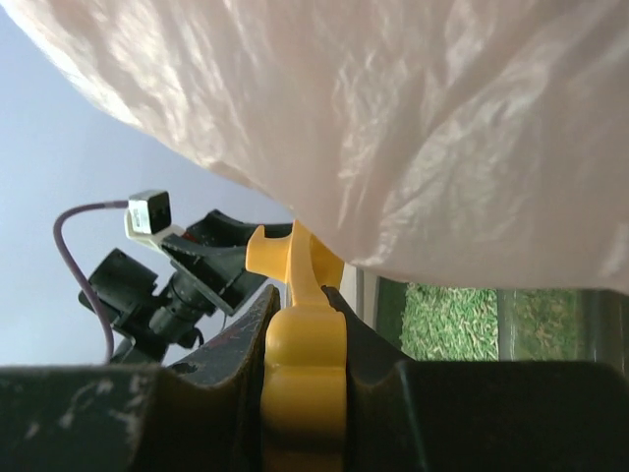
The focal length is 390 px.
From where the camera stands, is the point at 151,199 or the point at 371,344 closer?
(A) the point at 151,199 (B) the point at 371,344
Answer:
(B) the point at 371,344
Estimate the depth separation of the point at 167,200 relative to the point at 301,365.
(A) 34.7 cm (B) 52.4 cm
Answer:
(A) 34.7 cm
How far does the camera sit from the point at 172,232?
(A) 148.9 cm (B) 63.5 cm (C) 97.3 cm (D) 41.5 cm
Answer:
(D) 41.5 cm
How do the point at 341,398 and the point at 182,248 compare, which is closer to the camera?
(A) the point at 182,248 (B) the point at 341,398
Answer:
(B) the point at 341,398
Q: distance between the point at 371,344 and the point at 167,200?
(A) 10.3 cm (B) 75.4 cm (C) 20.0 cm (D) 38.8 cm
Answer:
(D) 38.8 cm
